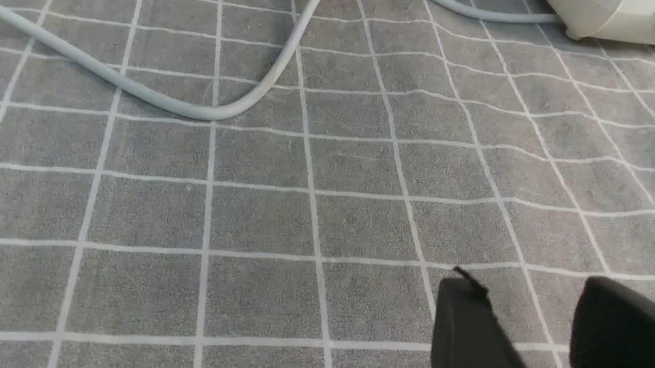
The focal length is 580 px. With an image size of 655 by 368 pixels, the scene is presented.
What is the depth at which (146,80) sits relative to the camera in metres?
0.285

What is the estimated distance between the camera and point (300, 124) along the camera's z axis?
0.299 metres

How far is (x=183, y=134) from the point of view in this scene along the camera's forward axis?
10.56 inches

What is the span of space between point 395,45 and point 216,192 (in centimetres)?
18.9

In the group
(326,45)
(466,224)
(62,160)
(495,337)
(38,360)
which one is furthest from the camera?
(326,45)

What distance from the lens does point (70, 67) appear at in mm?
276

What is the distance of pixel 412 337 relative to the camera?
23.0 centimetres

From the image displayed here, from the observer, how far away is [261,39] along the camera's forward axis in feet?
1.119

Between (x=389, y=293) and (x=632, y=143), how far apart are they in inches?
9.30

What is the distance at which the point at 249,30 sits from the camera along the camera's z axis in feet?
1.125

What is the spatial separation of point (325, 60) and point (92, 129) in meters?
0.148

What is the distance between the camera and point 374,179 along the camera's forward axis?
287 mm

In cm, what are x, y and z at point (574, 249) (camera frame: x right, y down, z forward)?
(12.4, 3.3, 29.7)

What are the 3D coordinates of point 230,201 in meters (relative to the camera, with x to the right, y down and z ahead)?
(-0.042, 0.007, 0.249)

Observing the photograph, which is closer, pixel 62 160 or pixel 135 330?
pixel 135 330

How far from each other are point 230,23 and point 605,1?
10.24 inches

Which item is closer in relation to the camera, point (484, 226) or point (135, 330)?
point (135, 330)

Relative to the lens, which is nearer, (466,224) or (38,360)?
(38,360)

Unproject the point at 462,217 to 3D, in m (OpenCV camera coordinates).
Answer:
(0.066, 0.017, 0.287)

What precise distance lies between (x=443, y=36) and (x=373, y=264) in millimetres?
222

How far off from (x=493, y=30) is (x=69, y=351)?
36.6 cm

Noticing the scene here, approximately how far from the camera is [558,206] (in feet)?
1.039

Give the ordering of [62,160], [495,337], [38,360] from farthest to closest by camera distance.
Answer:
1. [62,160]
2. [38,360]
3. [495,337]
